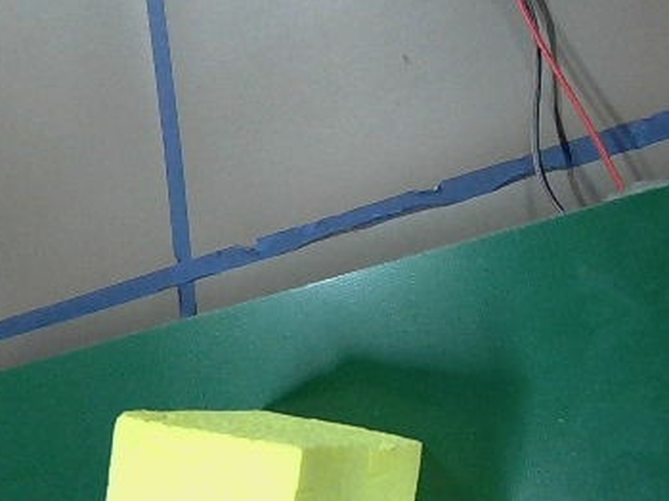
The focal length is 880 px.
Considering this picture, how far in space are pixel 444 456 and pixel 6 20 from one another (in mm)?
370

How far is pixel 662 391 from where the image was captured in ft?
0.73

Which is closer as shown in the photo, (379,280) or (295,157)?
(379,280)

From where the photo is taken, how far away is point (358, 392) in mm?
275

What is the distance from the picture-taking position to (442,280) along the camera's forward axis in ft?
0.85

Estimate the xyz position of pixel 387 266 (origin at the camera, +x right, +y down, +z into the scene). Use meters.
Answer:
(0.016, 0.005, 0.270)

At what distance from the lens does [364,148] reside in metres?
0.36

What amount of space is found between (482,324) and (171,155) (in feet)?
0.71

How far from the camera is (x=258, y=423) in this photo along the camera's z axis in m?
0.26

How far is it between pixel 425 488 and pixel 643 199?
0.10 m

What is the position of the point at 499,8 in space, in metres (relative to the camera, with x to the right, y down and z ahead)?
(0.063, -0.092, 0.338)

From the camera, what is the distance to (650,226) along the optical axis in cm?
22.7

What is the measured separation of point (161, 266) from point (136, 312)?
0.082 feet

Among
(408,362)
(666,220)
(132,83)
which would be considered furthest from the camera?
(132,83)

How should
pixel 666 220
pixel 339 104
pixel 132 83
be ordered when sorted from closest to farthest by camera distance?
1. pixel 666 220
2. pixel 339 104
3. pixel 132 83

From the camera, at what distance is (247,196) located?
39.5 centimetres

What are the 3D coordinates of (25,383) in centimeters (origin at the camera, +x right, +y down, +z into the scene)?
(-11.9, 5.2, 36.0)

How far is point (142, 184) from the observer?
432 mm

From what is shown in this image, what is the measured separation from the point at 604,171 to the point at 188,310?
19.7cm

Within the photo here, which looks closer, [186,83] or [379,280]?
[379,280]

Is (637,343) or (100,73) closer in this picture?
(637,343)

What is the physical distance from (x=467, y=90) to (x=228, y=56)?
0.12 m

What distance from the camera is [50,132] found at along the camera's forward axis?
0.47 meters
